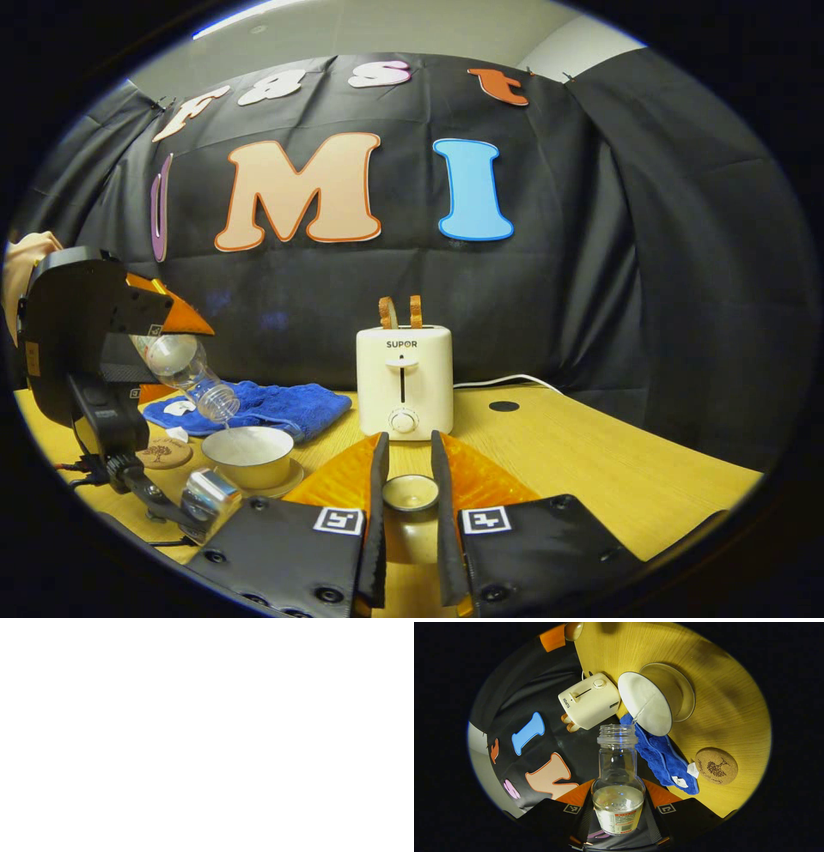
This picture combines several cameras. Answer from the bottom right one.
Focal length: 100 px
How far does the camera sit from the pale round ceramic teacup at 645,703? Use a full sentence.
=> The pale round ceramic teacup at 645,703 sits 10.9 centimeters from the camera.
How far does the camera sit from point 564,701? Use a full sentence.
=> Point 564,701 sits 22.4 centimeters from the camera.
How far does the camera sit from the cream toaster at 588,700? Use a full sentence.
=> The cream toaster at 588,700 sits 23.6 centimeters from the camera.
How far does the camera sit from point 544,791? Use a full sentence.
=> Point 544,791 sits 34.0 centimeters from the camera.
